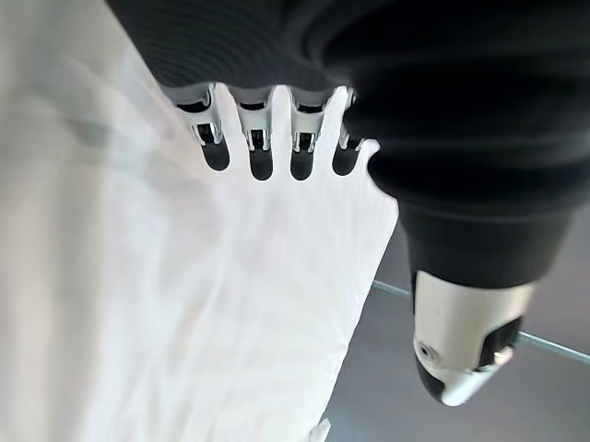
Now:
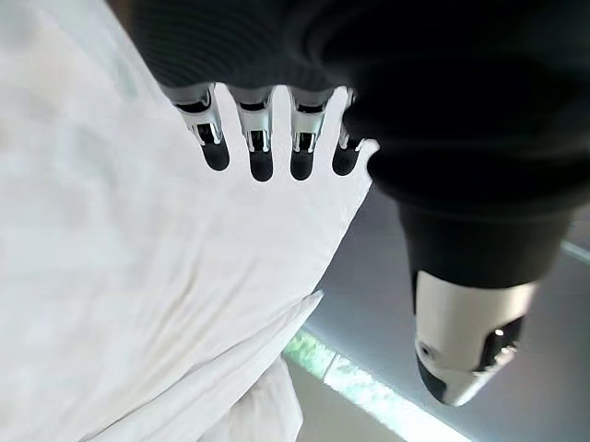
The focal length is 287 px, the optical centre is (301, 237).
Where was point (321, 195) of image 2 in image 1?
[321, 332]
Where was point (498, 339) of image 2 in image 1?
on the gripper
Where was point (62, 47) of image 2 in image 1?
[148, 329]
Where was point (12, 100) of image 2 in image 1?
[111, 375]
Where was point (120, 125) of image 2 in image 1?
[173, 357]
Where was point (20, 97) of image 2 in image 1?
[116, 370]
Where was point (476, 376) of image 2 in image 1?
on the gripper
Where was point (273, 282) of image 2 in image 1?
[277, 429]
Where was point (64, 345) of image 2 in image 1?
out of view
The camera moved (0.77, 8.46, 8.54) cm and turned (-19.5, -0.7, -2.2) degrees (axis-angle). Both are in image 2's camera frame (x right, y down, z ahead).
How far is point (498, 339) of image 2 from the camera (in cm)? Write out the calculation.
Same point in image 1: it moves with the camera, so can't triangulate
Depth ≈ 7.4 cm
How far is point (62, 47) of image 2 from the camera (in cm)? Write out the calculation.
Same point in image 1: (148, 329)
Lens distortion: small
With the camera's turn undone = (148, 329) rotated by (19.5, 0.7, 2.2) degrees = (158, 223)
Disparity in y = 223 − 47 = 176 px
Pixels from centre = 223 − 237 = -14 px
Depth = (focal length × move down − pixels from centre × move ahead) / disparity = (287 × 8.46 − (-14) × 8.54) / 176 = (2428.02 − (-119.56)) / 176 = 2547.58 / 176 = 14.5 cm
